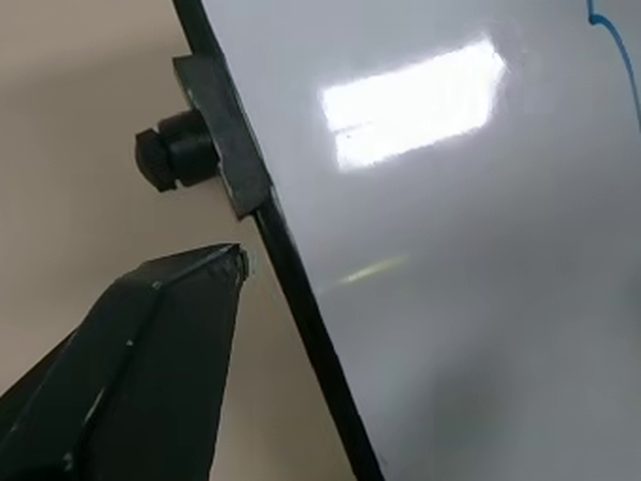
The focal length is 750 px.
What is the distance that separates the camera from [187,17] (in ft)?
0.500

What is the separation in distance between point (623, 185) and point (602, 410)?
0.166 ft

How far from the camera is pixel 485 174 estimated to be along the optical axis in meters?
0.158

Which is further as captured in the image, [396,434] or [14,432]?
[396,434]

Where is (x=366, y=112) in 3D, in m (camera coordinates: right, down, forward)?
(0.010, -0.027, 0.156)

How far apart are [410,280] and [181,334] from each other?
79mm

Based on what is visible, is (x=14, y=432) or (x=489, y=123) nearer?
(x=14, y=432)

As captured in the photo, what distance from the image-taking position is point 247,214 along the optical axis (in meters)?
0.151

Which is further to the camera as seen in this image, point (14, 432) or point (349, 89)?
point (349, 89)

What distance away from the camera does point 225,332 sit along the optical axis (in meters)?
0.102

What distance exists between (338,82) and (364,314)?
0.048 metres

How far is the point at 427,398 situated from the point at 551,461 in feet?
0.103

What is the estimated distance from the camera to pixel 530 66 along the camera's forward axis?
161 mm

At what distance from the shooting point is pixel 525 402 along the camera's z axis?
158mm

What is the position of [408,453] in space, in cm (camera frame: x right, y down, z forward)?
(1.8, 4.4, 15.4)

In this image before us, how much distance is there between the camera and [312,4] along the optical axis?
0.509ft

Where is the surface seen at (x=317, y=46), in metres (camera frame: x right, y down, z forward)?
(0.000, -0.040, 0.155)

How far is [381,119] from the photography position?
156 millimetres

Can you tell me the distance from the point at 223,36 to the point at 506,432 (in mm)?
101

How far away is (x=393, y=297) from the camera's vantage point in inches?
6.10
